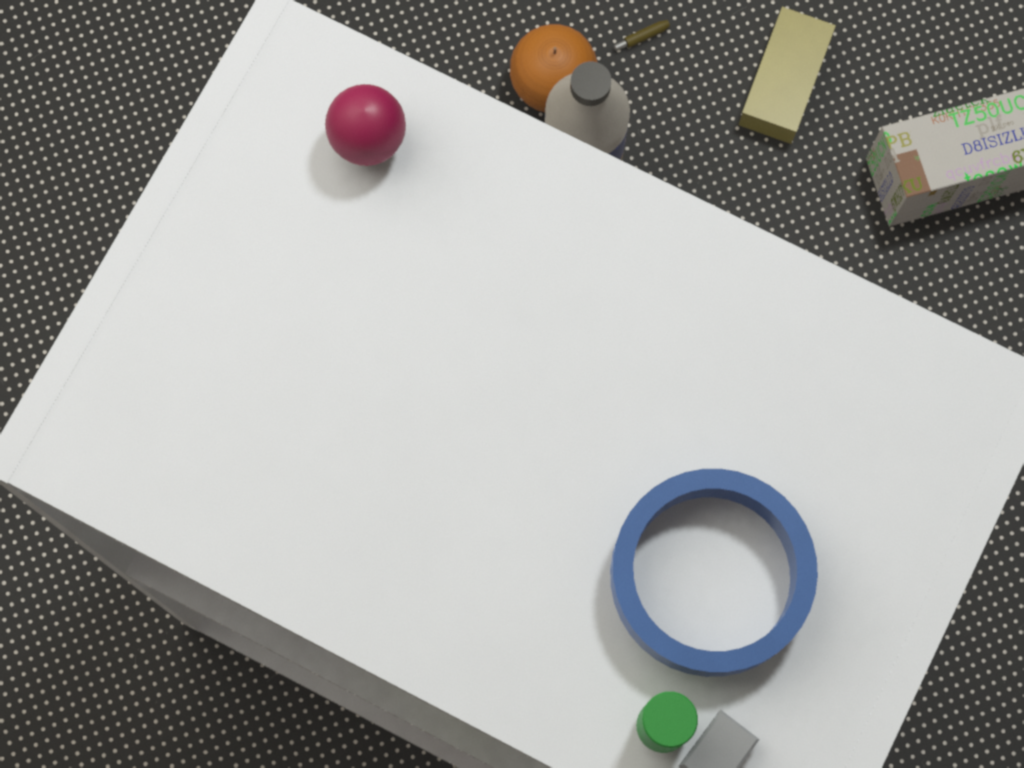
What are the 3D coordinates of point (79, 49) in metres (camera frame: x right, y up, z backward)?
(-0.363, 0.281, -1.704)

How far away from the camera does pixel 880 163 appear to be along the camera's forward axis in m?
1.65

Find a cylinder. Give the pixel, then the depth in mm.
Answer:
(667, 722), 906 mm

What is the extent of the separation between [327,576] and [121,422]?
0.412 feet

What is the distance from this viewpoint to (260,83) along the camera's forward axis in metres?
1.02

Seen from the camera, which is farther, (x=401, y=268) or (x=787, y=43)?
(x=787, y=43)

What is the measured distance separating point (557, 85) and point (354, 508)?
2.135 feet

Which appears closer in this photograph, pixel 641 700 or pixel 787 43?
pixel 641 700

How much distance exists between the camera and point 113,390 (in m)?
0.98

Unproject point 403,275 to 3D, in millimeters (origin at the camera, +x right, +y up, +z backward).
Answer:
(-53, 53, -998)

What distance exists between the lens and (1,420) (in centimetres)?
163.0

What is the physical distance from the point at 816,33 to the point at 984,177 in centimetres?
19.0

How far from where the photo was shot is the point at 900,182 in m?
1.60

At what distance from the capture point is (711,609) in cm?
96.1

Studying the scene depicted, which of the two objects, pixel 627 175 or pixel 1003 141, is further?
pixel 1003 141

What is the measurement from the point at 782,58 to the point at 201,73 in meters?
0.48

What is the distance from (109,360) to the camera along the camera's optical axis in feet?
3.24

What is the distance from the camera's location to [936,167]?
160.4 centimetres
